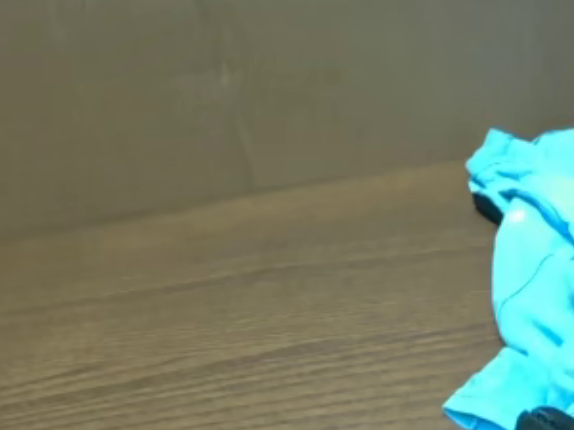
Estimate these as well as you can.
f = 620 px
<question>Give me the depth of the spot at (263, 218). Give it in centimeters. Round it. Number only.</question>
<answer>59</answer>
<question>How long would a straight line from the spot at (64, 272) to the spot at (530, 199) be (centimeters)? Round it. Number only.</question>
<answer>41</answer>
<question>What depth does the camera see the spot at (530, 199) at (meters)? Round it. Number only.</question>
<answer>0.45</answer>
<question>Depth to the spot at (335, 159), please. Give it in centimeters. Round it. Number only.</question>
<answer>63</answer>
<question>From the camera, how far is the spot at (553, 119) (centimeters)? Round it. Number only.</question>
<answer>60</answer>
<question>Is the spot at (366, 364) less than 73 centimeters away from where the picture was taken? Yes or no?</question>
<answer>Yes.</answer>
